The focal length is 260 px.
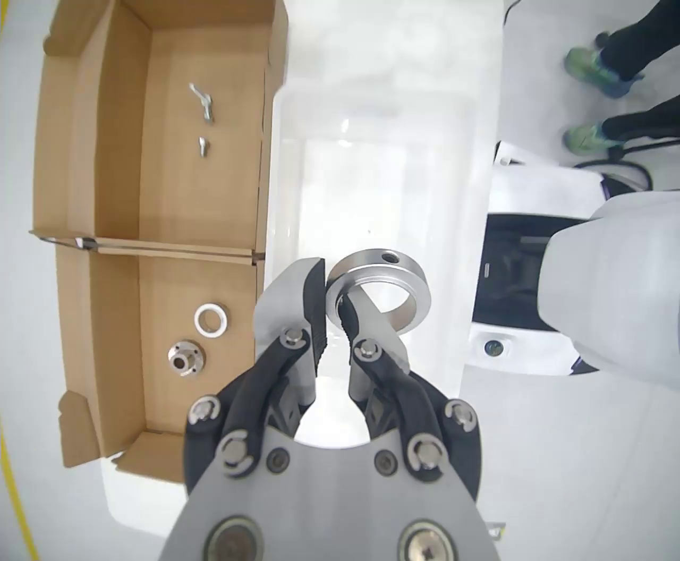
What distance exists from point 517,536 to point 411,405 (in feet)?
6.955

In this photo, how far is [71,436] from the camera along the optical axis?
38.6cm

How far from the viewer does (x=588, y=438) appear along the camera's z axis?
3.763ft

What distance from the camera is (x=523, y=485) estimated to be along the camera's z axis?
122.5 centimetres

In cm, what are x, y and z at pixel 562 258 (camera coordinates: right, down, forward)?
(32.9, -3.8, 34.6)

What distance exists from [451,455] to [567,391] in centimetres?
156.3

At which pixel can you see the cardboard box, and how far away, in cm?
(170, 185), 35.5 cm

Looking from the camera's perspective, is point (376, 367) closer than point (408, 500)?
No

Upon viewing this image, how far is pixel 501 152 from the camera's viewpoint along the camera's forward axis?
81.0 centimetres

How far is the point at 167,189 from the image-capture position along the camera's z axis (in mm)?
356

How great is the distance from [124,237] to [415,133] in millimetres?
422

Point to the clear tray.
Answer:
[383, 176]

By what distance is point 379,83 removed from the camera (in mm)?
321

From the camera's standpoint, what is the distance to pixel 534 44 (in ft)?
2.983

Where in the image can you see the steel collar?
(366,268)

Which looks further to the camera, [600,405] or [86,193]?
[600,405]

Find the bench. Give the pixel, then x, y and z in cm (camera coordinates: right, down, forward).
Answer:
(389,48), at (7.5, -30.9, 31.5)

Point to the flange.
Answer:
[185, 360]

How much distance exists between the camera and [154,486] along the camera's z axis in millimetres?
425

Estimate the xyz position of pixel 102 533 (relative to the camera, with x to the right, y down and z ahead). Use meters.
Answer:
(-1.385, 1.498, 1.322)

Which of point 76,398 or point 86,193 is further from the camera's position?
point 76,398

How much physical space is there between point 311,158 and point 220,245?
0.175m
